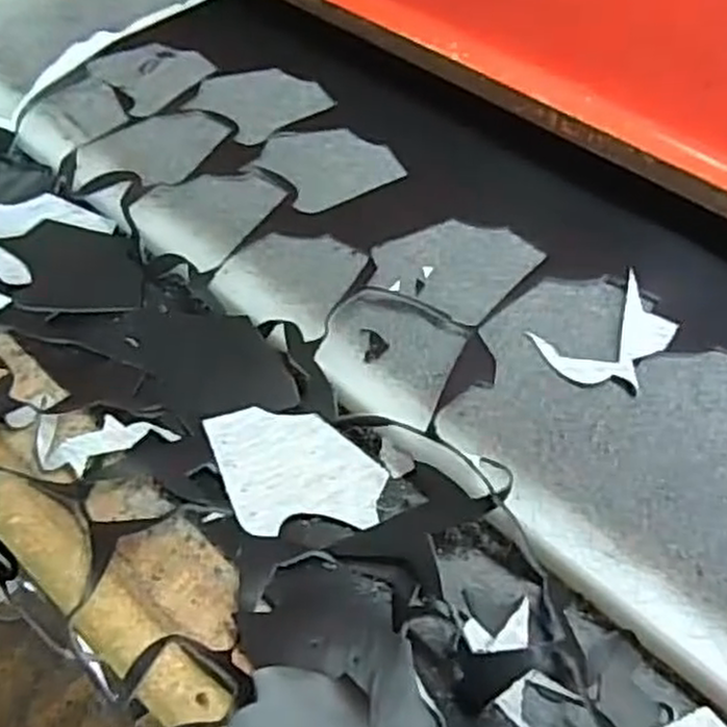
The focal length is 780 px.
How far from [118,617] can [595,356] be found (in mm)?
364

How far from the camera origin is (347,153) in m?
0.699

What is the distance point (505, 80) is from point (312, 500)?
38.0 cm

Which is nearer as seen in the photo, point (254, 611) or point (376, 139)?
point (254, 611)

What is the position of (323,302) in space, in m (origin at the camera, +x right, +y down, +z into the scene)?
(-0.031, -0.047, 0.604)

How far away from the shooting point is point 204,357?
2.013ft

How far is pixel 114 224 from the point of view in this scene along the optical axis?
0.709 meters

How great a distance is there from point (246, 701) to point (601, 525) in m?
0.241

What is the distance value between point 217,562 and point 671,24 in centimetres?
47.8

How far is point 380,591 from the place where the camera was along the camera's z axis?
509 millimetres

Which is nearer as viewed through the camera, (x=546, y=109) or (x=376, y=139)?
(x=546, y=109)

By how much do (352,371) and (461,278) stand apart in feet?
0.393

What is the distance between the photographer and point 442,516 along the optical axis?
1.678 ft

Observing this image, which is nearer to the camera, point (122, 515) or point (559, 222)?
point (122, 515)

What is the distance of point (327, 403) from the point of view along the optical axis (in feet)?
1.893

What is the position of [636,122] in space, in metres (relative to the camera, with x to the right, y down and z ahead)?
(0.208, -0.184, 0.591)

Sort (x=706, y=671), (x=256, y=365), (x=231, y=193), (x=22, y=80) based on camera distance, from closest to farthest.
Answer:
(x=706, y=671), (x=256, y=365), (x=231, y=193), (x=22, y=80)

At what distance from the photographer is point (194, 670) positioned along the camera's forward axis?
440mm

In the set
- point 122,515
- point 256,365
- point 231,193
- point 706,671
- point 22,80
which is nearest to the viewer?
point 706,671

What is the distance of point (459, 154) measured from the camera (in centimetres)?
69.2

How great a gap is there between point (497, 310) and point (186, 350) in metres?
0.247

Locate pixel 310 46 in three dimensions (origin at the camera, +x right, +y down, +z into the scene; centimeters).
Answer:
(-5.3, -31.9, 78.0)

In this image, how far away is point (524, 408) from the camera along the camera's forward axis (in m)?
0.543
